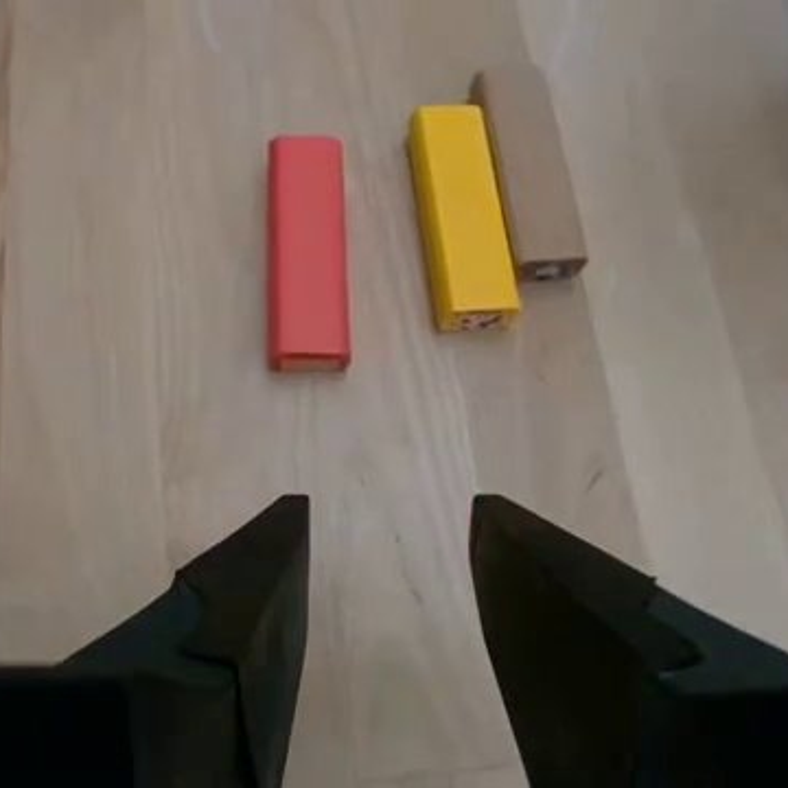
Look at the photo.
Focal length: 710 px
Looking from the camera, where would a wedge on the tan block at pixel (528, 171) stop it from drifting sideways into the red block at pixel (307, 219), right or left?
left
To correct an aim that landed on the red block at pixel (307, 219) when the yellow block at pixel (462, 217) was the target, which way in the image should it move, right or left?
right
